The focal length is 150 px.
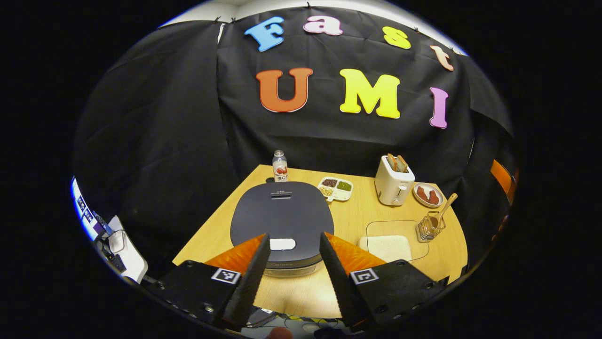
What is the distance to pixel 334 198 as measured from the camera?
0.578m

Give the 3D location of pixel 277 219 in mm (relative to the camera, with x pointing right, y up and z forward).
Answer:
(-45, -106, 281)

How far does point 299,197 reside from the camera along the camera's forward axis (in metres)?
0.342

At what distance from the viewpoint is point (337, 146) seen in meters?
0.781

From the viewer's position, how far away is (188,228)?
2.222ft

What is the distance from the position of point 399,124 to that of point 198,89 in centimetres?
112.0

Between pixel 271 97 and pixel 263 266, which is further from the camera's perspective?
pixel 271 97

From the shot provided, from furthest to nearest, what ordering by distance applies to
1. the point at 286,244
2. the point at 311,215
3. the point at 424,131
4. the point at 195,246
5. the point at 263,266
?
the point at 424,131
the point at 195,246
the point at 311,215
the point at 286,244
the point at 263,266

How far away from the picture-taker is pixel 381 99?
0.618m

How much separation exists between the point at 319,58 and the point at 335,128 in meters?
0.461

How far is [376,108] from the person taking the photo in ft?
2.131

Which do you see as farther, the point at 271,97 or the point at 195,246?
the point at 271,97

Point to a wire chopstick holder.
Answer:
(427,226)

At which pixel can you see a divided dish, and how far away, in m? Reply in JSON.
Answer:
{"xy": [335, 187], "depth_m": 0.644}

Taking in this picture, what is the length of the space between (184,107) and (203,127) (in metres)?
0.190

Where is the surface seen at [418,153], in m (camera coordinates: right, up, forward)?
(0.714, 0.127, 0.688)

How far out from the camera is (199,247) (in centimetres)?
34.2

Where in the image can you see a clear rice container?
(390, 243)

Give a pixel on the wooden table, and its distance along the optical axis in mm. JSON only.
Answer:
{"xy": [357, 214], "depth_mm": 504}

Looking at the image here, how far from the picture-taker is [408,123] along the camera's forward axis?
0.628 m

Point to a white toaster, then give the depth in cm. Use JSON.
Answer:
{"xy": [394, 181], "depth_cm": 46.7}

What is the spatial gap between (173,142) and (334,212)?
834 mm

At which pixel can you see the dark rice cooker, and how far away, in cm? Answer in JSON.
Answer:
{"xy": [282, 214], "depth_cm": 29.3}
